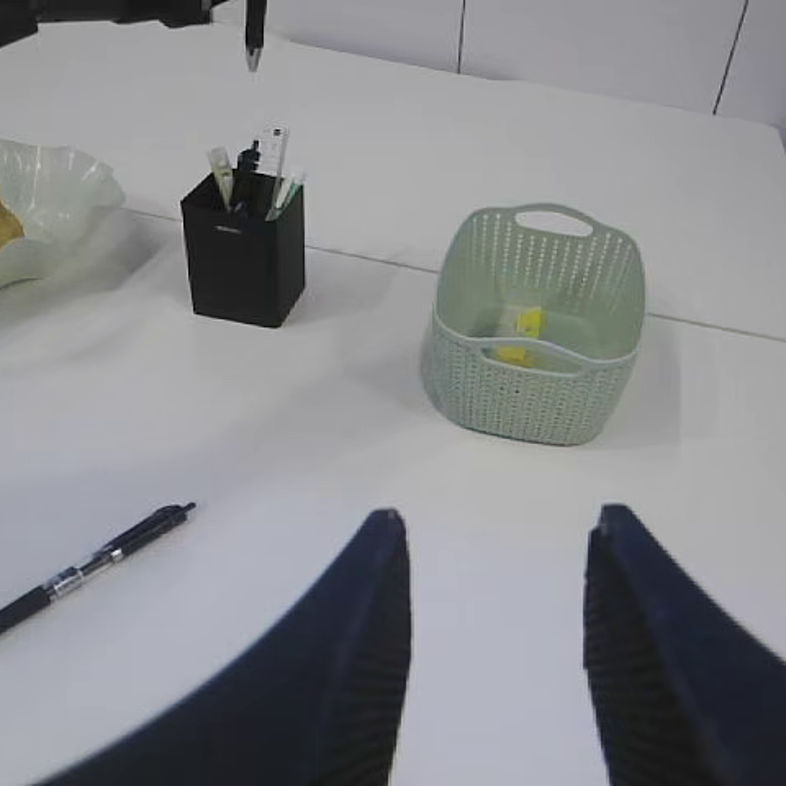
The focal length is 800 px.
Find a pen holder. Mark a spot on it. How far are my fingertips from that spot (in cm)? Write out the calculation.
Where the fingertips would meet: at (494, 530), depth ≈ 12.1 cm
Pen holder: at (246, 262), depth ≈ 63.9 cm
Ahead = object depth − fingertip depth = 63.9 − 12.1 = 51.8 cm
Right of the fingertips ≈ -20.1 cm
Down from the fingertips ≈ -10.3 cm
Total distance = √(ahead² + right² + down²) = √(51.8² + (-20.1)² + (-10.3)²) = 56.5 cm
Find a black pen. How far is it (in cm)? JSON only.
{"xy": [166, 516], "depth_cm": 49.6}
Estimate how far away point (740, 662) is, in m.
0.077
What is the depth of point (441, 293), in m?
0.602
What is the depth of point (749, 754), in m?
0.062
